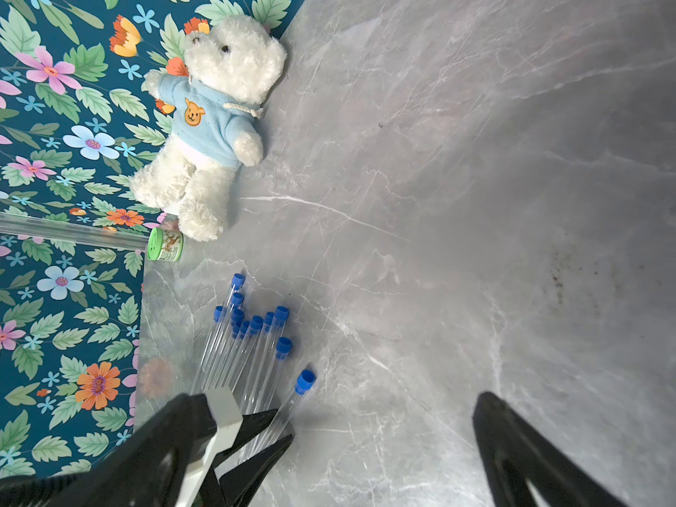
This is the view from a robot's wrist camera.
Q: Determine the distance from point (558,380) to point (125,148). (in centimeters) Answer in JSON.
A: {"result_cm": 75.4}
Q: Taking depth into account, what's the distance between point (326,453) and point (152,73), in centimeters? Answer in JSON.
A: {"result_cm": 51.7}
Q: From the camera, how far is point (326,453), in centimeters? Answer in JSON.
A: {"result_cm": 25.8}
Q: Out of point (152,73) and point (558,380), which is closer in? Answer in JSON.
A: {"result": "point (558,380)"}
Q: Point (493,105) and point (656,130): distance, in centimeters? Answer in JSON.
A: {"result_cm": 8.3}
Q: distance from camera to point (493,105), in centimeters? Answer in JSON.
A: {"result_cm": 19.8}
